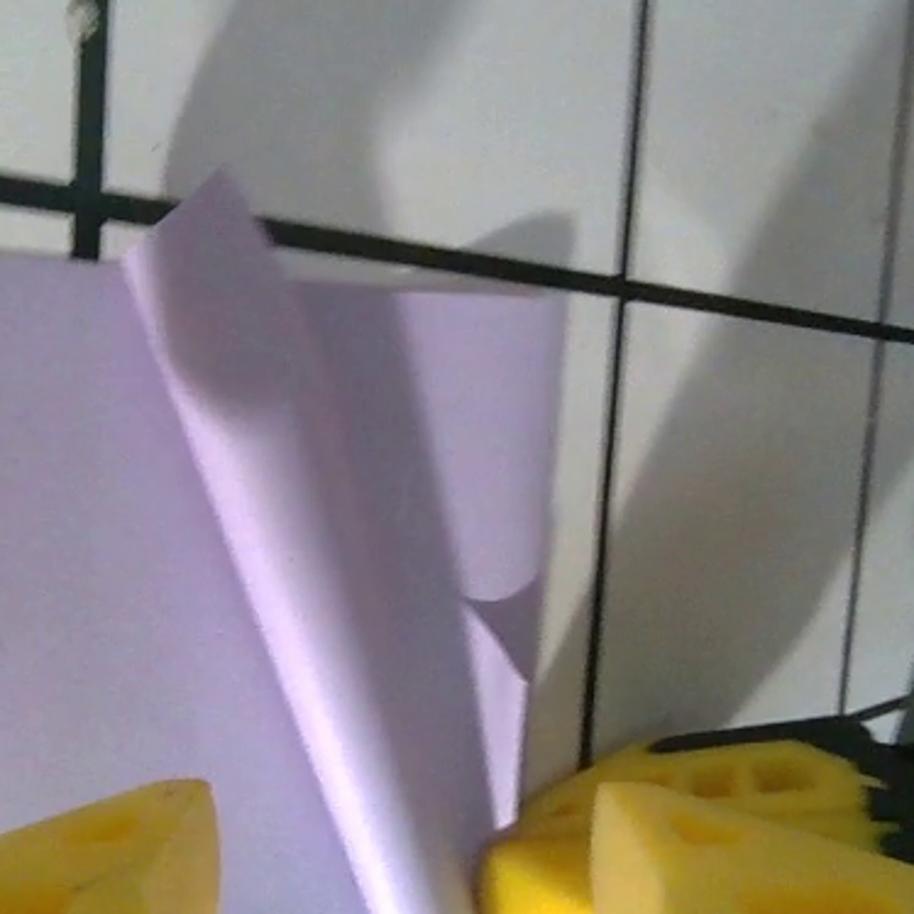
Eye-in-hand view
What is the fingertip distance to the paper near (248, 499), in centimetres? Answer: The fingertips are 4.9cm from the paper near (248, 499).
